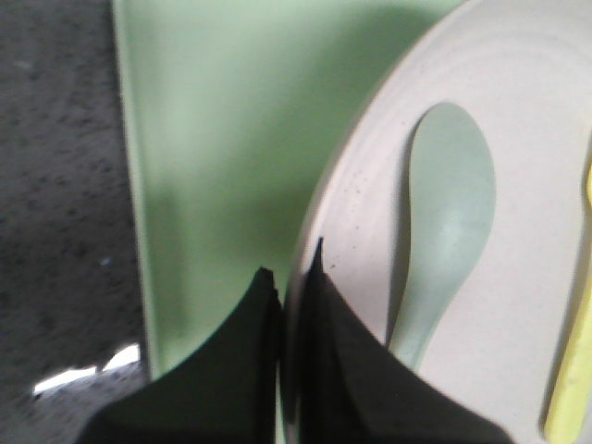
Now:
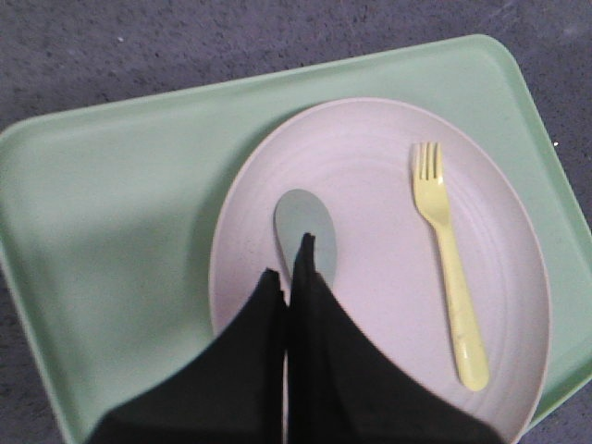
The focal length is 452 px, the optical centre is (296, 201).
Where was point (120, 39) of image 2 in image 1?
out of view
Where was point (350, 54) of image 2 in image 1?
out of view
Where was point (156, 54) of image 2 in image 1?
out of view
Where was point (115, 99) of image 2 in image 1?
out of view
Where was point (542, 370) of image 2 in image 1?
out of view
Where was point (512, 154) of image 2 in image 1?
out of view
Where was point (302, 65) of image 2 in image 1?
out of view
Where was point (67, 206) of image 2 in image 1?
[203, 45]
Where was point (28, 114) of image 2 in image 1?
out of view
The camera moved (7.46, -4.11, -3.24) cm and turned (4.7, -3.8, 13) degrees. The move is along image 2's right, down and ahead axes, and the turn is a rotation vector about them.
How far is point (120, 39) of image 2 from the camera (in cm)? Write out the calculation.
Match in image 1: out of view, so can't triangulate
Depth ≈ 25.4 cm
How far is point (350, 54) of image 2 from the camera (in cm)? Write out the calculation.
Match in image 1: out of view, so can't triangulate
Depth ≈ 31.6 cm
